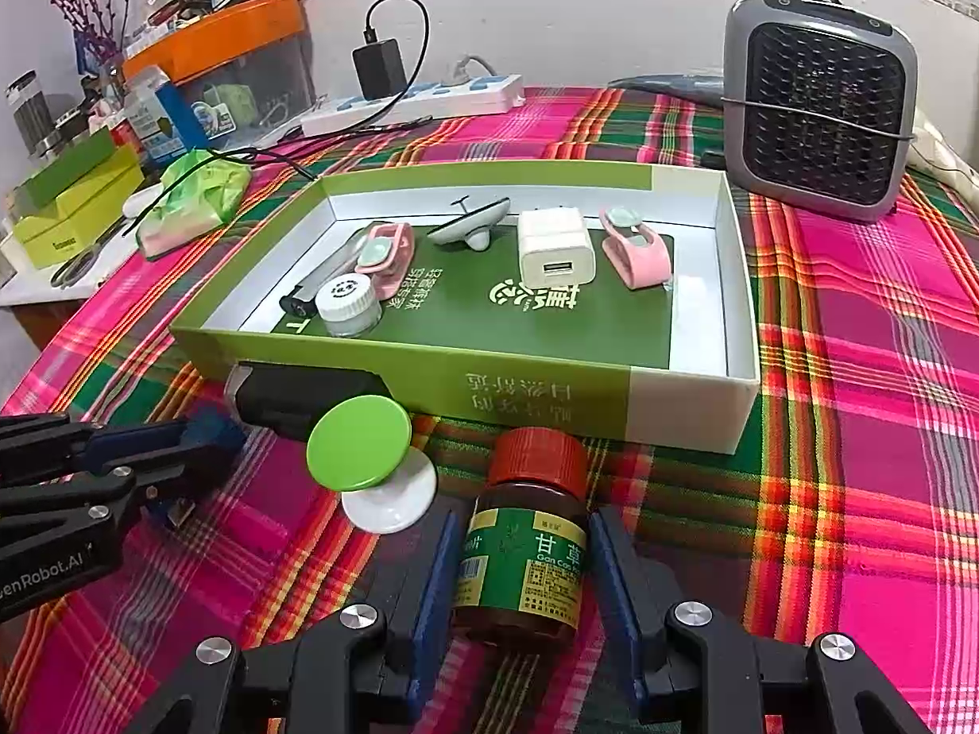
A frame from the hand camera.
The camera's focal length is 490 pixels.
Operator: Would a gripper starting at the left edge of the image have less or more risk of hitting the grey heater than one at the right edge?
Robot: less
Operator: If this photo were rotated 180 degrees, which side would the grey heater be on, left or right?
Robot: left
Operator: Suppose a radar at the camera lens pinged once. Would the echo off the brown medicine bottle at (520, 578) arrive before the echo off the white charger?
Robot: yes
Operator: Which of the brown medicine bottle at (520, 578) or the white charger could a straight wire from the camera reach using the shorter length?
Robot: the brown medicine bottle
